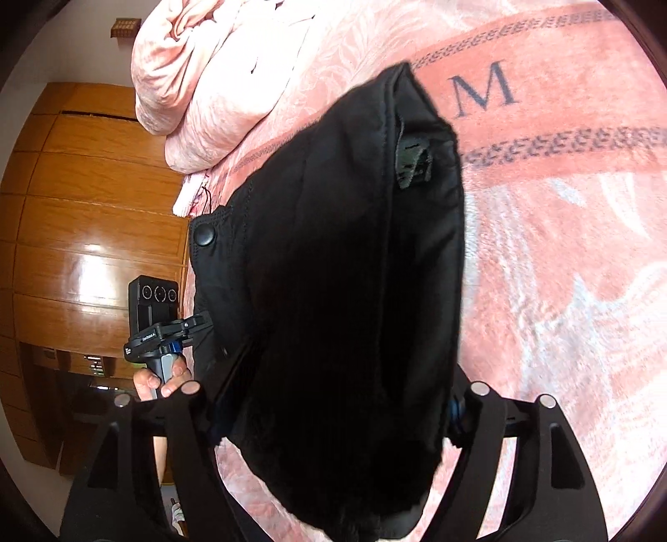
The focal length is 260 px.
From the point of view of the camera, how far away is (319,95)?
331 millimetres

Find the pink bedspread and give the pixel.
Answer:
(563,292)

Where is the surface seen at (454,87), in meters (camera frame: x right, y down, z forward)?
(0.104, -0.162, 0.160)

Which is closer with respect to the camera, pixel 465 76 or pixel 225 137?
pixel 465 76

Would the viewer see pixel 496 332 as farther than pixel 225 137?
No

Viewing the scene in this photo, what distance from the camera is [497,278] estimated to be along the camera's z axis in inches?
5.36

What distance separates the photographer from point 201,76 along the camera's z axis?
346 mm

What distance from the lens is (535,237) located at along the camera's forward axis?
11.8 cm

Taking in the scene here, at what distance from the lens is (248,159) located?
477 mm

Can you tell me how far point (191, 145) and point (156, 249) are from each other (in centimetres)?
151.1

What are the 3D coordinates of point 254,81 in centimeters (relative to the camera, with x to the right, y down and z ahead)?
(-14.8, -35.4, 35.7)

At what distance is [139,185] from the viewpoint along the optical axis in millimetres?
1538

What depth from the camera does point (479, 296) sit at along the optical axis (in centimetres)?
14.5

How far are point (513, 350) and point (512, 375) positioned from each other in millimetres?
16

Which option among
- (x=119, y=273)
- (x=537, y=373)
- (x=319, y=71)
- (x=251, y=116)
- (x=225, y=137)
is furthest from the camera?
(x=119, y=273)

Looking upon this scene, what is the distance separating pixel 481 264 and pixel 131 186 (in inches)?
90.71

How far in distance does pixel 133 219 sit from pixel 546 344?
7.467 feet

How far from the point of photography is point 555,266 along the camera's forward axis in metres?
0.106
